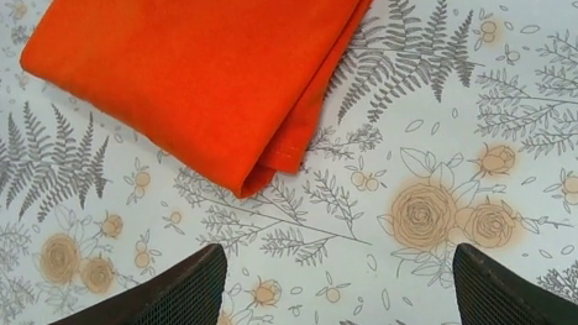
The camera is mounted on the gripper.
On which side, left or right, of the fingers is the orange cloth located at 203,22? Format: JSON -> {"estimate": "left"}
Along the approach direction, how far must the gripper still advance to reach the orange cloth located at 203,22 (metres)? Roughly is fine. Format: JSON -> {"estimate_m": 0.21}
